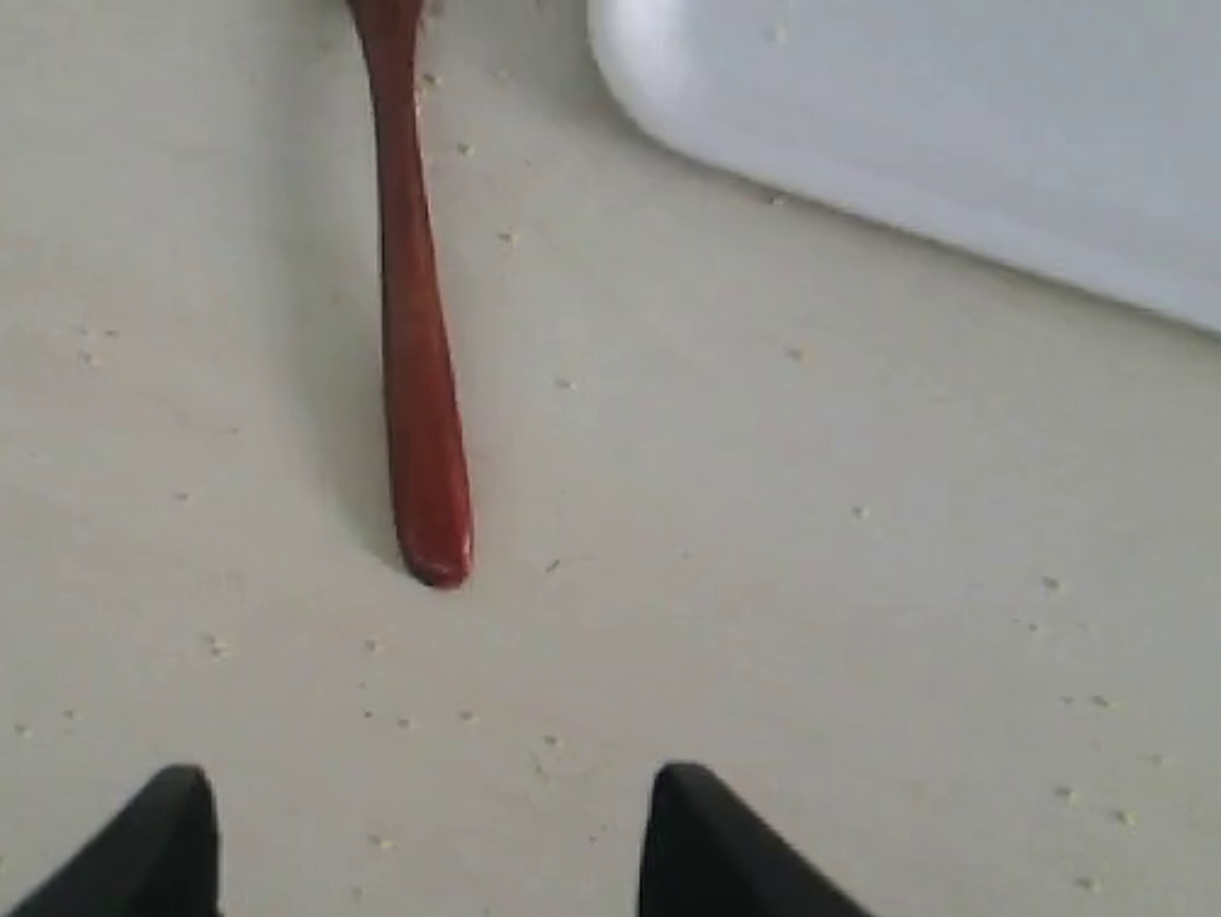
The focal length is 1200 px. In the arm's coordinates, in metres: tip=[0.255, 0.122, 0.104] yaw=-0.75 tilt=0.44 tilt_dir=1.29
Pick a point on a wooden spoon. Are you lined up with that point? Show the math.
Wooden spoon: pixel (429, 475)
Where the gripper would land: (545, 718)
Error right in the image ~ -0.022 m
Error up in the image ~ 0.046 m
Image right, in the arm's axes = (cos(yaw), sin(yaw)) = (cos(-0.75), sin(-0.75)) = (0.732, -0.682)
Image up, in the arm's axes = (-sin(yaw), cos(yaw)) = (0.682, 0.732)
Move = error right * image right + error up * image up = -0.022 * (0.732, -0.682) + 0.046 * (0.682, 0.732) = (0.015, 0.049) m
Goal = tip + move = (0.255, 0.122) + (0.015, 0.049) = (0.270, 0.171) m
Length of the move = sqrt(0.015**2 + 0.049**2) = 0.051 m
Lined up (within 0.02 m)? 0.051 >= 0.02, so no
